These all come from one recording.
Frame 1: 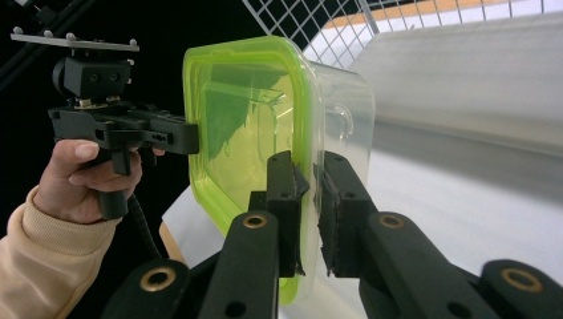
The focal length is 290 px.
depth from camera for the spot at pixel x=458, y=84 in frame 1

305 mm

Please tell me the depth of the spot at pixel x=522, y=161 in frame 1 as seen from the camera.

234 mm

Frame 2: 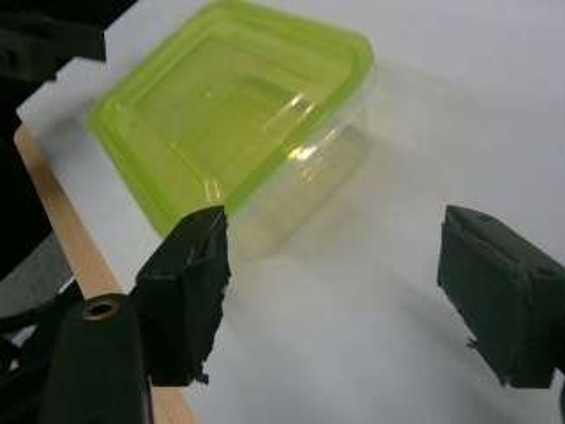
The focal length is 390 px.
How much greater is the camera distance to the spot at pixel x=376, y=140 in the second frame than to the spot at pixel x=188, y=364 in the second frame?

123 mm

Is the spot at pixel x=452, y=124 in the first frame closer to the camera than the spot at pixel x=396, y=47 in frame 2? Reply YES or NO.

NO

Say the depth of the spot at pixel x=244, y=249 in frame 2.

196 mm

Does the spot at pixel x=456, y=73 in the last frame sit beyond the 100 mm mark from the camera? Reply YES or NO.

YES

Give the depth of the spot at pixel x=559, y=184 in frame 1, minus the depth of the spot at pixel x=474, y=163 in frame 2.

49 mm

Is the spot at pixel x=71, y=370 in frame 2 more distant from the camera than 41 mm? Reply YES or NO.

YES

